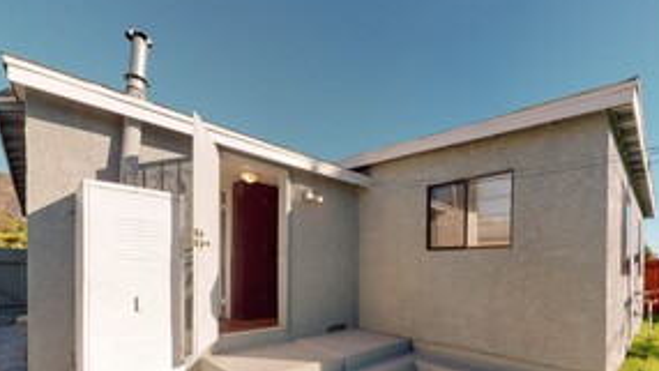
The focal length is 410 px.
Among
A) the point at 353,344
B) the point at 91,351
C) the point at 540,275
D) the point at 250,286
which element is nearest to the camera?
the point at 91,351

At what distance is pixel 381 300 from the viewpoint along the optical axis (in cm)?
610

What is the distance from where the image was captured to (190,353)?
4.50 metres

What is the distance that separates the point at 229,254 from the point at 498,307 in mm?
4348

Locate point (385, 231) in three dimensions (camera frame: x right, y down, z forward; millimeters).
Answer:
(982, 791, 6324)

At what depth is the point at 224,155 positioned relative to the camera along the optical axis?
5.65 metres

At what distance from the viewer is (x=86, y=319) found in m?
3.72

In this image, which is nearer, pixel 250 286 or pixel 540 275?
pixel 540 275

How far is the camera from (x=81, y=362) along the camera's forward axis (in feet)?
12.1

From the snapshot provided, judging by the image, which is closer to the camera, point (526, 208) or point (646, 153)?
point (526, 208)

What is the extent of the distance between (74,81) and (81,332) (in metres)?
2.27

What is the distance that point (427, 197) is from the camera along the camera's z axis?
5.84 metres

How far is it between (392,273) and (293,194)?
1.81m

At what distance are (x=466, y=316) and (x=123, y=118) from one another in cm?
440

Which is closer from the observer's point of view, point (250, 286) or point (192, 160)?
point (192, 160)

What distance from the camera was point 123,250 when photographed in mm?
4043

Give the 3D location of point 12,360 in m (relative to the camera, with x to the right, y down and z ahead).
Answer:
(-4.74, 2.89, 7.09)

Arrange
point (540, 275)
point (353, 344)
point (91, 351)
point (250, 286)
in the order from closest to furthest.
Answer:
point (91, 351)
point (540, 275)
point (353, 344)
point (250, 286)

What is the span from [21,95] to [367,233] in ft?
13.6

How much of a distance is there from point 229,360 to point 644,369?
225 inches

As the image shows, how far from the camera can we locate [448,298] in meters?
5.20

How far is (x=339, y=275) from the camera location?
6326 millimetres

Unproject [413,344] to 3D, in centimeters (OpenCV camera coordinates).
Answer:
(127, 232, 546)
